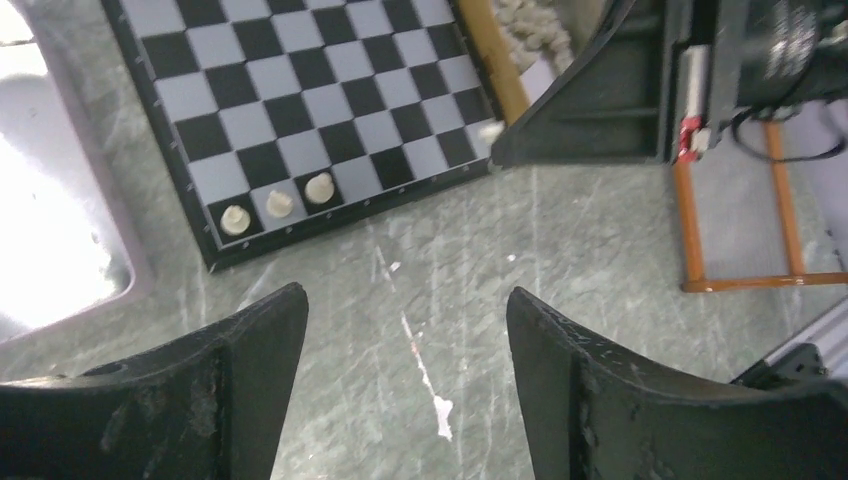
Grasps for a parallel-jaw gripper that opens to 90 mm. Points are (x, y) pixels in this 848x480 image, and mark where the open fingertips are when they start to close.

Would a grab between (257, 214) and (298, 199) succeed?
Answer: Yes

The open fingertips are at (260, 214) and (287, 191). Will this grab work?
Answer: Yes

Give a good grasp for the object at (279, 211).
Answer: [[259, 223], [296, 192]]

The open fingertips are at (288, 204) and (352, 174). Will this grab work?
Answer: No

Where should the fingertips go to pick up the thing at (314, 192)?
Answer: [[294, 176], [344, 204]]

